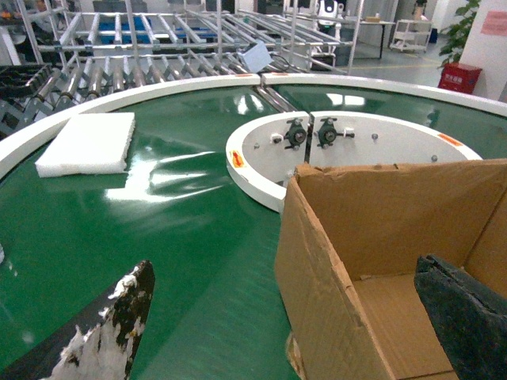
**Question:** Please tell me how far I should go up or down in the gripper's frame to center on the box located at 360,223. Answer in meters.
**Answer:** down by 0.178

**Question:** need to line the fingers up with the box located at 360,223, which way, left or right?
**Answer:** right

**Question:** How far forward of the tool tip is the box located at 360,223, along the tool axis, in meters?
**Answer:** 0.274

